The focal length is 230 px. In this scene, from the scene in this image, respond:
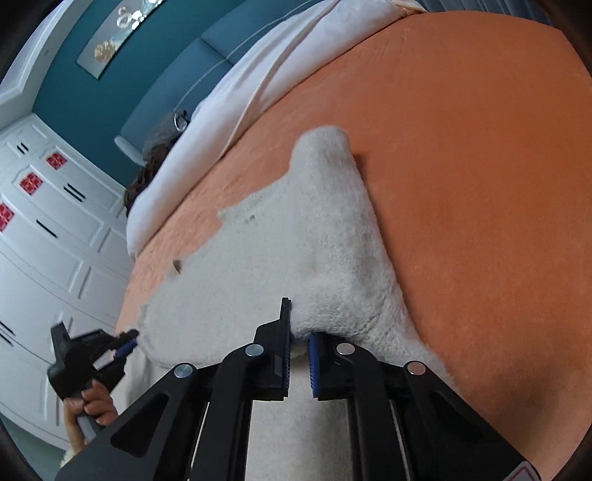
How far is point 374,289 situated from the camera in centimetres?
11.0

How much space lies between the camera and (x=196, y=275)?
298 mm

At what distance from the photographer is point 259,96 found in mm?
585

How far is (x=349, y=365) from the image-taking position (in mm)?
72

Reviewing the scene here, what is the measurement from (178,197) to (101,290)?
3.371ft

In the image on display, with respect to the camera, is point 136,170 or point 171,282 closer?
point 171,282

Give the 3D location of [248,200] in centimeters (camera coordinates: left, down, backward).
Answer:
(6.4, -6.4, -29.2)

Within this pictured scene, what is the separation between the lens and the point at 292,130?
36.7 centimetres

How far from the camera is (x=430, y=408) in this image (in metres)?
0.046

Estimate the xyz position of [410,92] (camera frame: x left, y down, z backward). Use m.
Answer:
(-0.142, -0.198, -0.212)

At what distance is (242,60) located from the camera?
25.85 inches

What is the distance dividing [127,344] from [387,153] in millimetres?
427

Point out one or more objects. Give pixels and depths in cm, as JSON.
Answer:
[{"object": "sweater", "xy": [326, 229], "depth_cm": 13.6}]

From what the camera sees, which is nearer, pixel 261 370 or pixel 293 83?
pixel 261 370

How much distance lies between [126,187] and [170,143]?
1105mm

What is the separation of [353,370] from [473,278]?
0.085 metres

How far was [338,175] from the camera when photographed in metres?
0.160
